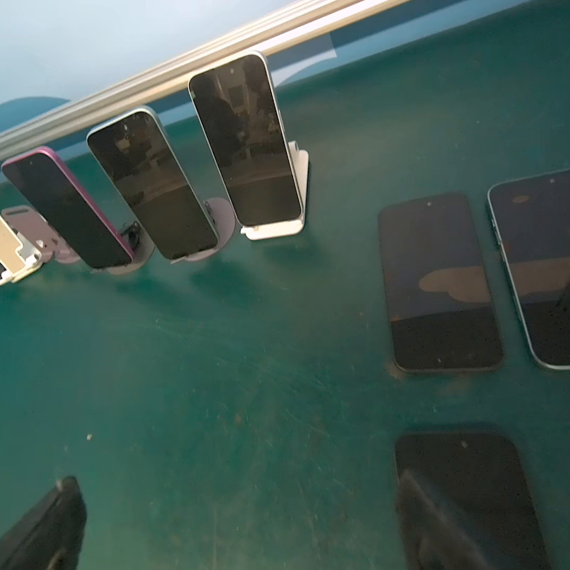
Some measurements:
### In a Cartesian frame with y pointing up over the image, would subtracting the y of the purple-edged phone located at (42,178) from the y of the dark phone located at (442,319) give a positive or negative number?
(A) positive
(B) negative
B

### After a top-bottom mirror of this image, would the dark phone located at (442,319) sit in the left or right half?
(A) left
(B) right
B

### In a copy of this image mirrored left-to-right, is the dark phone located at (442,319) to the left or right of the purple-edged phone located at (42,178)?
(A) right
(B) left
B

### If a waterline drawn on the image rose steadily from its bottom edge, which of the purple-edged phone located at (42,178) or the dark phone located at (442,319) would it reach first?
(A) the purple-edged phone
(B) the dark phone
B

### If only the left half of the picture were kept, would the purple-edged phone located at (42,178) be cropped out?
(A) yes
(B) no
B

